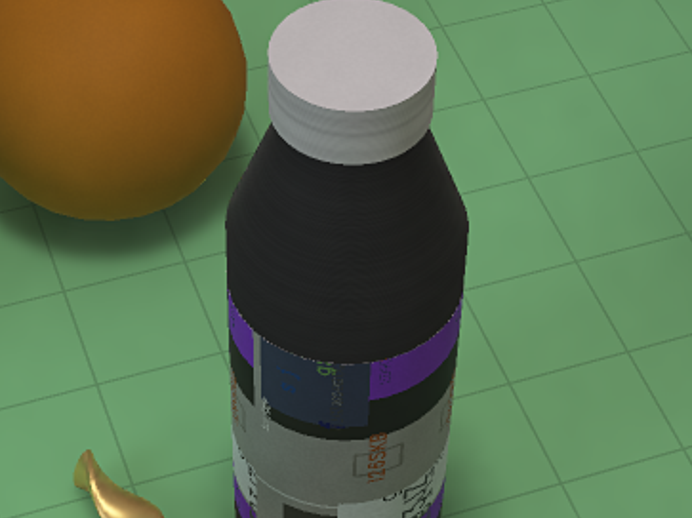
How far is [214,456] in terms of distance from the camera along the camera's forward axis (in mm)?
484

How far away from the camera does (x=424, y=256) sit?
38.2 centimetres

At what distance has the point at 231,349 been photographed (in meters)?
0.416

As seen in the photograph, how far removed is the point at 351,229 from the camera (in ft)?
1.225

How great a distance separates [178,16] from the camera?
1.628 ft

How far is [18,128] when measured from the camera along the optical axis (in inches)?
19.42

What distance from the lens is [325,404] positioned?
402mm

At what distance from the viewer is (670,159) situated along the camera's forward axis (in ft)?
1.816
